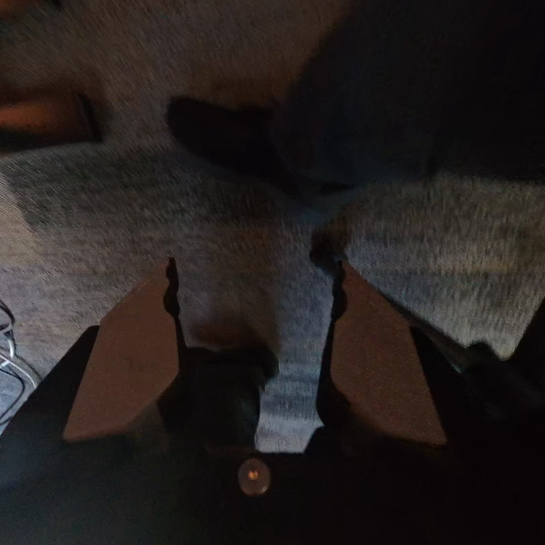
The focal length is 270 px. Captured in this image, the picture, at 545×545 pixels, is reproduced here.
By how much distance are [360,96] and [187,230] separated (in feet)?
1.398

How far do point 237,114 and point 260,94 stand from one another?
0.154 ft

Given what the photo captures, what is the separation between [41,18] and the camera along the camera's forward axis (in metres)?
0.442

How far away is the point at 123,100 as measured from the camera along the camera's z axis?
0.478m

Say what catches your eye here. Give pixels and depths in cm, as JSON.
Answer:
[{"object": "dark shoe", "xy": [219, 128], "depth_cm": 44.4}]

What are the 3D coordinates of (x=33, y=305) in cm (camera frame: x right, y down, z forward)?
(-67.1, 9.4, 72.6)

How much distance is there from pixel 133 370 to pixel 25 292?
2.969ft

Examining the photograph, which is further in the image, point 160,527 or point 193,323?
point 193,323

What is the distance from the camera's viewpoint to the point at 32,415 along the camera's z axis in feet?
0.192

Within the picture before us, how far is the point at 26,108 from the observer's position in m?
0.483

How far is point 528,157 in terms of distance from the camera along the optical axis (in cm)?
16.7

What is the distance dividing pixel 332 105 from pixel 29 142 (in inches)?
23.13

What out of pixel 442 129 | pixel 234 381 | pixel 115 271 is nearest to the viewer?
pixel 442 129

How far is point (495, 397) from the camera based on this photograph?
1.271 feet

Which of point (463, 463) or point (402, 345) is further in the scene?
point (402, 345)

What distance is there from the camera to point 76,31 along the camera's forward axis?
44.4cm

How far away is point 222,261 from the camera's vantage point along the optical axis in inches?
23.14

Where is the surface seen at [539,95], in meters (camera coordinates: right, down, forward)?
(0.128, -0.084, 0.145)
